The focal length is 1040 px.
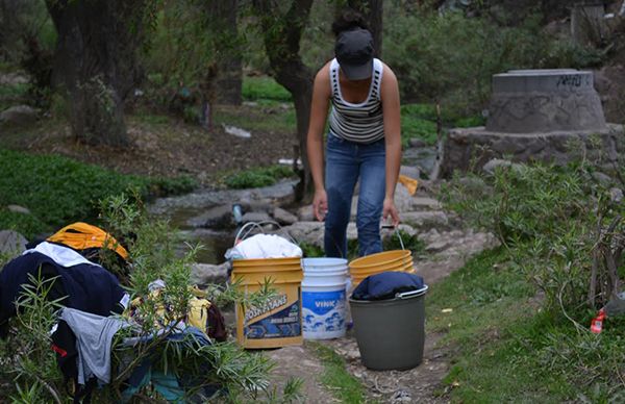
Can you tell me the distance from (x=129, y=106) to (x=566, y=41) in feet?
30.9

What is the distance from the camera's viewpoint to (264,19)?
1054 centimetres

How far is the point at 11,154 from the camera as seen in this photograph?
1513cm

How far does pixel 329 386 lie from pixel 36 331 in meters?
1.74

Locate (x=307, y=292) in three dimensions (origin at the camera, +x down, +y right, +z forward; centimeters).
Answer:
(53, -3, 612)

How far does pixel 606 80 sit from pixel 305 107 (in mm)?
10507

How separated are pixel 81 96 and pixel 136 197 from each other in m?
13.2

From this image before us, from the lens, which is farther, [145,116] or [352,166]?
[145,116]

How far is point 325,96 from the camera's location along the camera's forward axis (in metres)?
6.41

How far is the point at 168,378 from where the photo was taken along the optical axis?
153 inches

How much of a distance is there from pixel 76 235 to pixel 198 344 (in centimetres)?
116

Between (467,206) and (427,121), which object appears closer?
(467,206)

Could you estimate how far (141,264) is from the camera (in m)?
4.02

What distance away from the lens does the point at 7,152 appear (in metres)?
15.3

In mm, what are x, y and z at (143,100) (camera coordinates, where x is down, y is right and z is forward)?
(-2130, -3550, 21766)

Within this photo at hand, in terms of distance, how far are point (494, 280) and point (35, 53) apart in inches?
616

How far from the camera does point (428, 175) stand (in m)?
15.1

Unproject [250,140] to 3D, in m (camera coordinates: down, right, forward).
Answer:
(-1.26, -1.26, 21.03)

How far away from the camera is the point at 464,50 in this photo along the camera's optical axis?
22.5 metres

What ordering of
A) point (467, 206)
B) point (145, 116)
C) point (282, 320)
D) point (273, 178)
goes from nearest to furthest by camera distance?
1. point (282, 320)
2. point (467, 206)
3. point (273, 178)
4. point (145, 116)

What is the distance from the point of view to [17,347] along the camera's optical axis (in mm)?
4227

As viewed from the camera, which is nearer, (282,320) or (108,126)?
(282,320)

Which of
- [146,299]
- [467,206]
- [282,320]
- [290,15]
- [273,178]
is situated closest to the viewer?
[146,299]
